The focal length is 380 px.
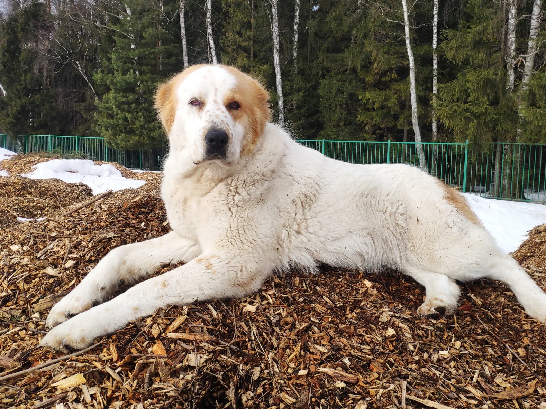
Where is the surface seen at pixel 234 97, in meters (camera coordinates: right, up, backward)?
(-0.25, 0.70, -2.45)

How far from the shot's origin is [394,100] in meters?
15.5

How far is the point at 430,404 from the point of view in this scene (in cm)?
171

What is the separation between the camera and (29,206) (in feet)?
18.3

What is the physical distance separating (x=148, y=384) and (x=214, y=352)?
1.08ft

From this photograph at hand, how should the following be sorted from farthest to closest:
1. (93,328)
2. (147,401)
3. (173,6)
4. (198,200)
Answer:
(173,6) → (198,200) → (93,328) → (147,401)

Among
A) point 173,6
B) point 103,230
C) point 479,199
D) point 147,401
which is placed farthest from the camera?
point 173,6

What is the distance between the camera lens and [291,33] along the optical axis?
19025 mm

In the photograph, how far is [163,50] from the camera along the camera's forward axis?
17.9 m

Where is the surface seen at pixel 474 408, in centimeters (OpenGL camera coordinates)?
(92, -93, -172)

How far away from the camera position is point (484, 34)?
1208 cm

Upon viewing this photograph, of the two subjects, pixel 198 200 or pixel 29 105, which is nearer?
pixel 198 200

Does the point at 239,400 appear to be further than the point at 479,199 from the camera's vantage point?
No

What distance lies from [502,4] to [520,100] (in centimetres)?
341

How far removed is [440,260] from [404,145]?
12.4 metres

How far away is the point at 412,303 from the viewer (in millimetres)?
2583

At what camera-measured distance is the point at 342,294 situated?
2.53 meters

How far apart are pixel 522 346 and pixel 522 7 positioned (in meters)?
14.1

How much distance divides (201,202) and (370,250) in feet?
4.20

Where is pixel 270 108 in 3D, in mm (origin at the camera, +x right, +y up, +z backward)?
(-14, 786, -3079)

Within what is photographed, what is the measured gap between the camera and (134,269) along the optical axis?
2609 millimetres

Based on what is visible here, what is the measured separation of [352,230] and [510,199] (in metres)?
11.2

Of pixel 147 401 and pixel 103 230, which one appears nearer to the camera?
pixel 147 401
